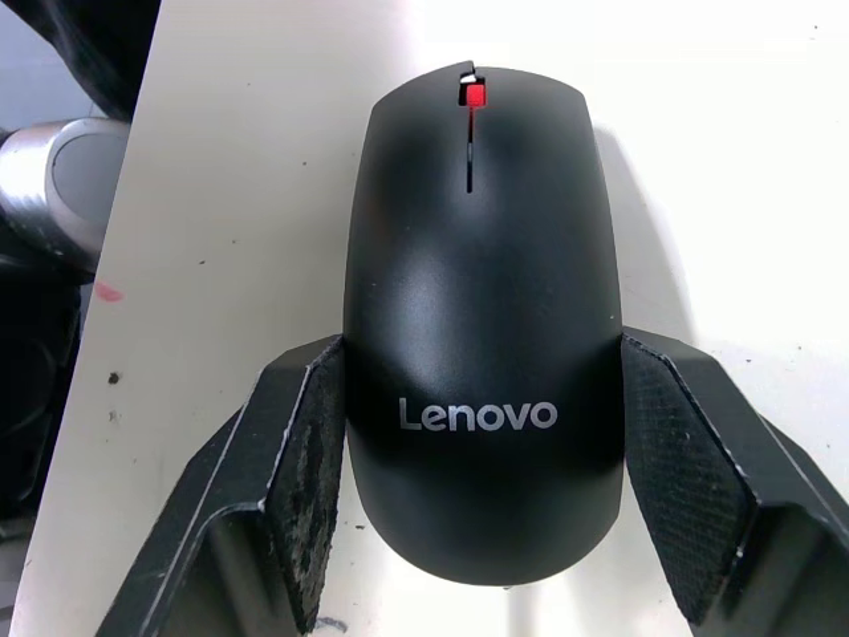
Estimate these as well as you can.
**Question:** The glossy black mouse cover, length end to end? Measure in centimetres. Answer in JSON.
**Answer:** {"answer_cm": 9.9}

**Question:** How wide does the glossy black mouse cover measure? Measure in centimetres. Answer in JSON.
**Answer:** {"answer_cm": 5.0}

